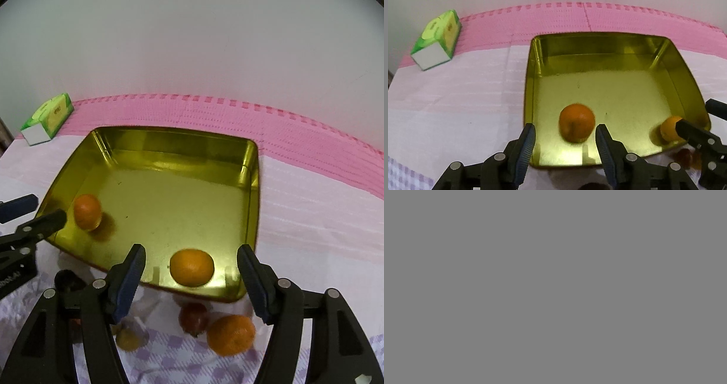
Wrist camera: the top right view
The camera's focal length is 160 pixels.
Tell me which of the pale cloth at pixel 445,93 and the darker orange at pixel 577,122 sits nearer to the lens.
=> darker orange
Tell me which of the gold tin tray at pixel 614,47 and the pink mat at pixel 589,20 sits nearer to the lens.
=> gold tin tray
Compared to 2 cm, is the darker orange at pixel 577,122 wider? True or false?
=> True.
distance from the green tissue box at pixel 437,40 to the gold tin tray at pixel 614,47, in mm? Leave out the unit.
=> 327
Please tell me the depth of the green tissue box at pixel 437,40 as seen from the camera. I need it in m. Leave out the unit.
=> 0.212
